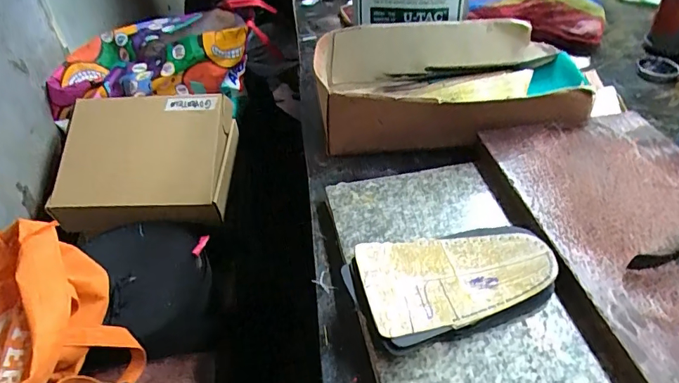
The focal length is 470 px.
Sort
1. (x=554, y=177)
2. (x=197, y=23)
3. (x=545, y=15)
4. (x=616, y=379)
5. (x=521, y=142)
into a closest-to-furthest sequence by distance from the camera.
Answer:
(x=616, y=379), (x=554, y=177), (x=521, y=142), (x=545, y=15), (x=197, y=23)

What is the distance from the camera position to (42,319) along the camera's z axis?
46.2 cm

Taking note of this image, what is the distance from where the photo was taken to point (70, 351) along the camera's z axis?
1.741 ft

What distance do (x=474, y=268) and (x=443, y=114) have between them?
0.583 ft

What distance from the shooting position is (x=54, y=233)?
0.55m

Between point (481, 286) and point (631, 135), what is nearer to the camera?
point (481, 286)

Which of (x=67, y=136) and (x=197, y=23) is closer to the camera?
(x=67, y=136)

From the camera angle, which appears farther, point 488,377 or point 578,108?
point 578,108

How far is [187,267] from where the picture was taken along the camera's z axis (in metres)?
0.68

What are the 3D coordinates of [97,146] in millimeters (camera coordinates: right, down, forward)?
(-452, -85, 868)

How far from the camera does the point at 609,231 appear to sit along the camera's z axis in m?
0.38

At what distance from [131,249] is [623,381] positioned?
0.64m

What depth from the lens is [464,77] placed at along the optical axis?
0.57 metres

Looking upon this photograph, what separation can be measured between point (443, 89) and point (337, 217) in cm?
24.2

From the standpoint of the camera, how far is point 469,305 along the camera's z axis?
1.112 feet

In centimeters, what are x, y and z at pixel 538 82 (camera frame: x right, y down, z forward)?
(23.1, -12.7, 54.1)

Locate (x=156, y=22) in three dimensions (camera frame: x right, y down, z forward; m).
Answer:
(-0.402, -0.370, 1.022)

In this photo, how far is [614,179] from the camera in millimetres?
424

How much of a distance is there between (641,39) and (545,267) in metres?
0.54

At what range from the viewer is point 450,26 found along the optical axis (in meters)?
0.62

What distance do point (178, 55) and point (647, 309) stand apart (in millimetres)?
920

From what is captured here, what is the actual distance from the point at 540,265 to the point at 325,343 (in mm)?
177

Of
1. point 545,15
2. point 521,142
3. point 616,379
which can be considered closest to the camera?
point 616,379
